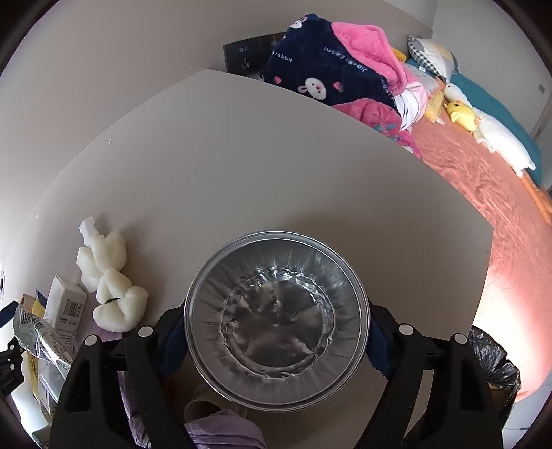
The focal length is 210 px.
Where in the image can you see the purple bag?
(220,428)

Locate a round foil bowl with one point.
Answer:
[276, 311]

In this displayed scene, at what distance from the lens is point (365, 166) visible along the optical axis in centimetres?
16.4

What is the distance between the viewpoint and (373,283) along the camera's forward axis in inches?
4.77

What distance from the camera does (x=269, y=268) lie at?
4.22 inches

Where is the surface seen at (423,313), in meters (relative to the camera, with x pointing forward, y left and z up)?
(0.109, -0.098, -0.054)

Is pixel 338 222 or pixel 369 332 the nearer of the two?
pixel 369 332

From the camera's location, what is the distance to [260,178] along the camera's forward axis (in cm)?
15.9

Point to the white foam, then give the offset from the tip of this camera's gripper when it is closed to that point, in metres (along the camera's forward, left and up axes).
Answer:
(110, 276), offset (-0.029, 0.105, 0.009)

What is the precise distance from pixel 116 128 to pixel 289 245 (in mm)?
317

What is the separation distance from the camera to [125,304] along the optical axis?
0.324ft

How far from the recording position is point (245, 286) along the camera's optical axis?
0.348 ft

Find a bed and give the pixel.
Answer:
(483,193)

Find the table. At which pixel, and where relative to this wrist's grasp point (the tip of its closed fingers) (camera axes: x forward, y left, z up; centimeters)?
(241, 155), offset (4.1, 3.1, 10.2)

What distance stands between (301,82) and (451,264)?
1.165 feet

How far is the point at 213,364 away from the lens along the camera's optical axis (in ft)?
0.266

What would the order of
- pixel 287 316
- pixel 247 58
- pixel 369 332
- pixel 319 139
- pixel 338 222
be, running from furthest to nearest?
pixel 247 58
pixel 319 139
pixel 338 222
pixel 287 316
pixel 369 332

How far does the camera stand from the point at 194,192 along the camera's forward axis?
6.10 inches

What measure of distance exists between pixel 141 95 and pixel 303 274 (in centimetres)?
36.4

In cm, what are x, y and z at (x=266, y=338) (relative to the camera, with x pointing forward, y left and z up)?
(9.7, 0.5, -5.3)

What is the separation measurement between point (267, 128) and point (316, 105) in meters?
0.073

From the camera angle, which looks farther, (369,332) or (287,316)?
(287,316)

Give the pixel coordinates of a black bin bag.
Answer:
[493, 366]
